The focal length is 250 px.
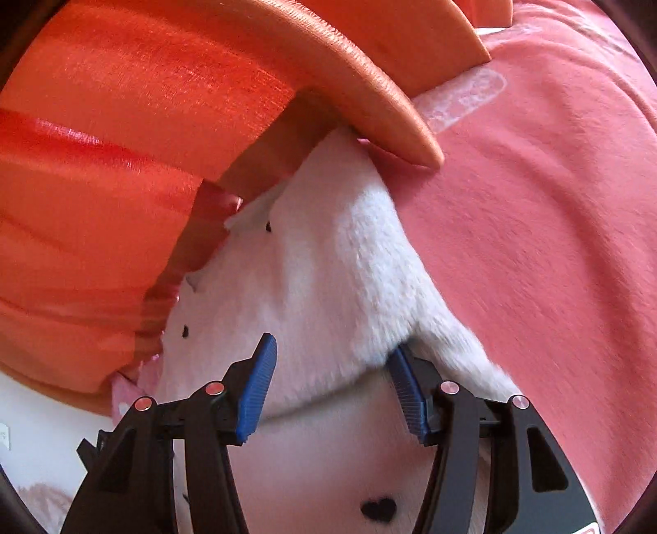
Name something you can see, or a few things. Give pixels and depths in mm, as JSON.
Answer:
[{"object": "orange basket wall", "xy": [123, 164], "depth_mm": 217}, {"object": "coral-pink garment", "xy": [534, 247], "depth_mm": 83}]

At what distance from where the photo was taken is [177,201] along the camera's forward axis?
0.984ft

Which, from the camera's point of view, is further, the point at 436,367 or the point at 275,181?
the point at 275,181

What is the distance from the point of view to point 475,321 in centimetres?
9.6

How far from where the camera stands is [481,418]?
0.062 meters

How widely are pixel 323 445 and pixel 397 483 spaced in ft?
0.165

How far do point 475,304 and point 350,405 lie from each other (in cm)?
8.0

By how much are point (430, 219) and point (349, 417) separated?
11.7cm

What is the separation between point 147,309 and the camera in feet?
1.429

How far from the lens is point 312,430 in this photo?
129 millimetres

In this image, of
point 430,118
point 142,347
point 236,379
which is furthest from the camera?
point 142,347

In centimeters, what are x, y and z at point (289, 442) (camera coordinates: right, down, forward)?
(-2.5, 10.8, 13.6)

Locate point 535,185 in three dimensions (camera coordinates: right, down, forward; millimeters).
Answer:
(102, -44, 88)

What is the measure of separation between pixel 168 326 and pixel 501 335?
1.778 feet

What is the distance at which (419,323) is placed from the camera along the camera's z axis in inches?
3.83

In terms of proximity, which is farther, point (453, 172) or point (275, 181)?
point (275, 181)

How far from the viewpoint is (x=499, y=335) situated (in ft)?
0.278

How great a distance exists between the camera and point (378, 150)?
193 millimetres
